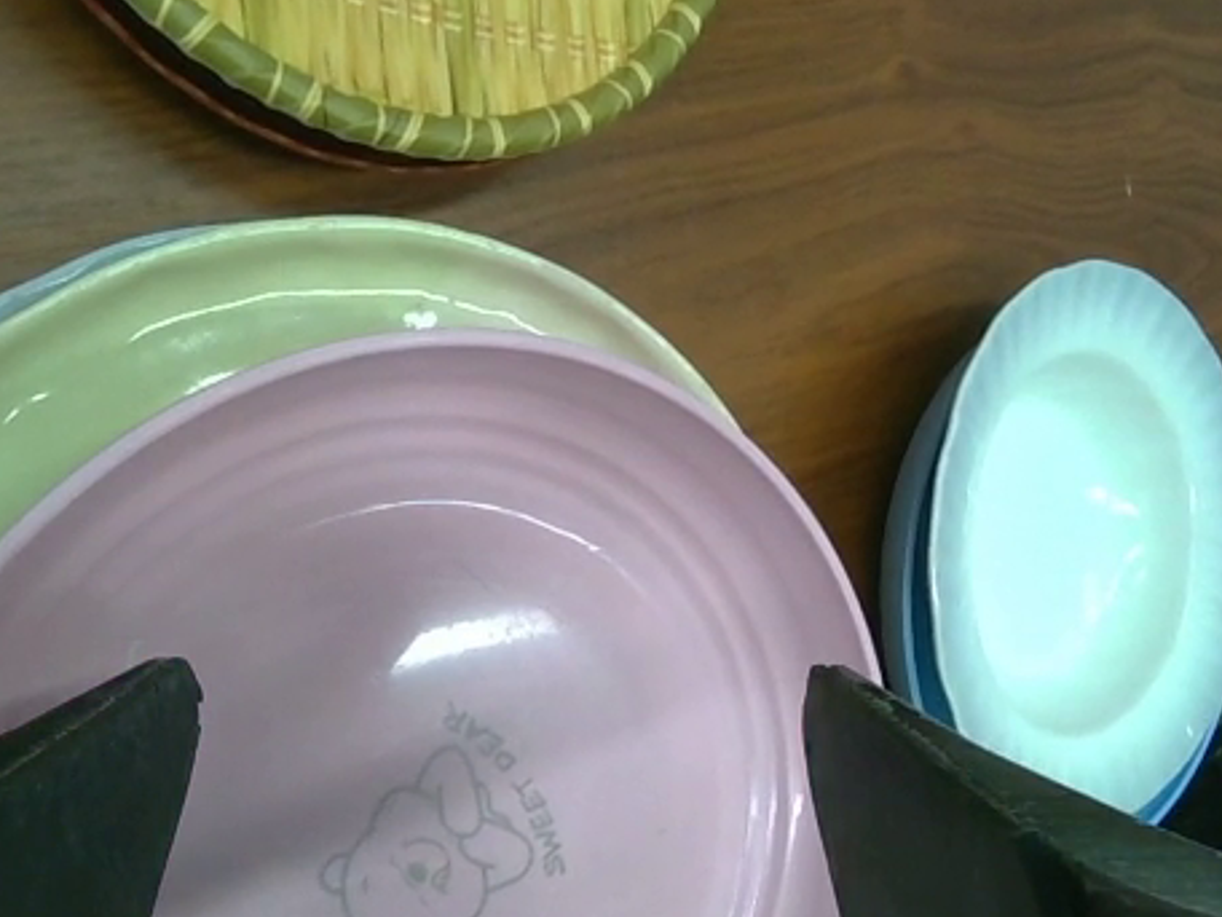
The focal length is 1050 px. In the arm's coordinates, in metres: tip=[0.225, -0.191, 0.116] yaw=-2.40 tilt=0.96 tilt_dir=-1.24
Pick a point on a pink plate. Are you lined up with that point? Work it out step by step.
Pink plate: pixel (499, 609)
Spot straight below the gripper: (373, 648)
Gap right in the picture ≈ 0.025 m
Gap up in the picture ≈ 0.007 m
Picture right, in the arm's axes = (cos(yaw), sin(yaw)) = (cos(-2.40), sin(-2.40)) = (-0.737, -0.675)
Picture up, in the arm's axes = (-sin(yaw), cos(yaw)) = (0.675, -0.737)
Move = gap right × picture right + gap up × picture up = 0.025 × (-0.737, -0.675) + 0.007 × (0.675, -0.737) = (-0.014, -0.022) m
New position = tip + move = (0.225, -0.191) + (-0.014, -0.022) = (0.211, -0.213) m
Length of the move = √((-0.014)² + (-0.022)²) = 0.026 m
Lined up (within 0.02 m)? 0.026 ≥ 0.02, so no
